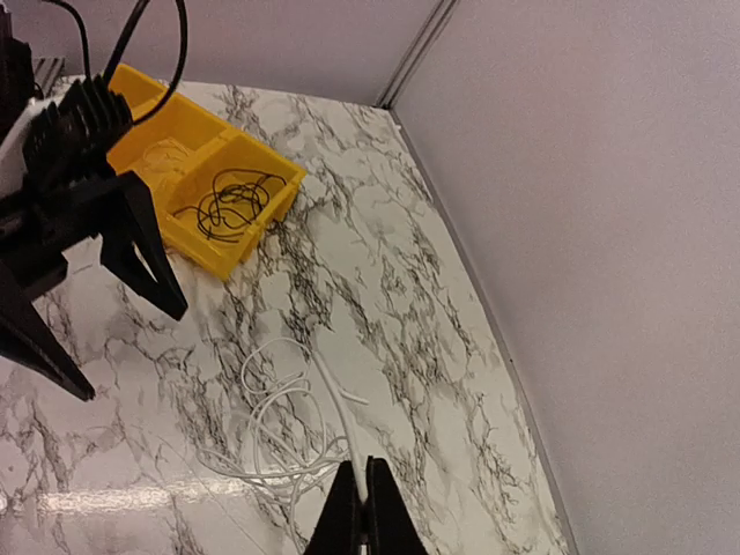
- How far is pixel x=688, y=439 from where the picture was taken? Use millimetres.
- I'd estimate 349 millimetres.
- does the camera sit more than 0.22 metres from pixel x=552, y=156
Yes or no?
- yes
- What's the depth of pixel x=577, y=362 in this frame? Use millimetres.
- 509 millimetres, roughly.
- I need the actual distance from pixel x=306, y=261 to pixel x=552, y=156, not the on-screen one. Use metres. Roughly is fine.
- Straight line: 0.40 metres.
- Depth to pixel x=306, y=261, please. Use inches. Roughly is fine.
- Pixel x=306, y=261 sits about 21 inches away.
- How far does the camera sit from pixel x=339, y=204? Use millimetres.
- Maybe 625 millimetres.
